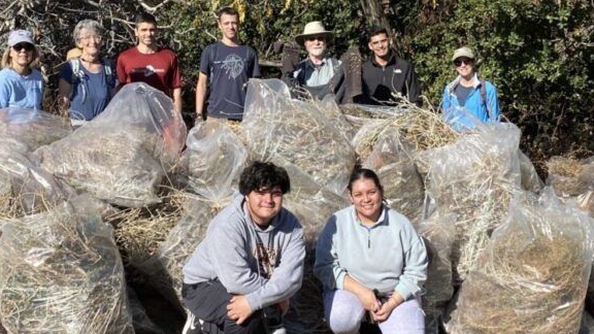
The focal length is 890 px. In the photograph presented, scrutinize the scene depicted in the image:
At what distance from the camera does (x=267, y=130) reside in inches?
194

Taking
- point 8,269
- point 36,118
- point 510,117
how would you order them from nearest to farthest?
point 8,269 < point 36,118 < point 510,117

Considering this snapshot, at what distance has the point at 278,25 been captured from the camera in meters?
9.05

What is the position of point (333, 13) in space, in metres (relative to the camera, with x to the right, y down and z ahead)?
(0.38, -1.57, 9.03)

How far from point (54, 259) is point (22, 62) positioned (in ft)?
4.95

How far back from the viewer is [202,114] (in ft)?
20.1

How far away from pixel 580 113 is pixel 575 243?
5.27 meters

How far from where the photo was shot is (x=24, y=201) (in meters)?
4.35

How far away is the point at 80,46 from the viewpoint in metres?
5.37

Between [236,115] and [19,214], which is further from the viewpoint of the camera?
[236,115]

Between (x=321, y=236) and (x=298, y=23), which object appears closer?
(x=321, y=236)

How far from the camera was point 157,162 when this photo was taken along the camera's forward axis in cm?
469

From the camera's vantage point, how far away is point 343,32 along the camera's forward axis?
8.97m

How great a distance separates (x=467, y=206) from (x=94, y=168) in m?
1.99

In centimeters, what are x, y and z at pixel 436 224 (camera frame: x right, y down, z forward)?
(73, 30, 465)

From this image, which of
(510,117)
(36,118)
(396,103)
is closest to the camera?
(36,118)

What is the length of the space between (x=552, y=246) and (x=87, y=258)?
2.20m

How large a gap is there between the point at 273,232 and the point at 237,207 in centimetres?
21

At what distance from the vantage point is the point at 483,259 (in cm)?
443

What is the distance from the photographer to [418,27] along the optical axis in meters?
8.95

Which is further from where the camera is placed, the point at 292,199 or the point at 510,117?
the point at 510,117

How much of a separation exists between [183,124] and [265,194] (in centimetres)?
122

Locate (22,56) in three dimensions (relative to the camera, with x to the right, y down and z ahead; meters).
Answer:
(-1.57, -0.63, 5.04)
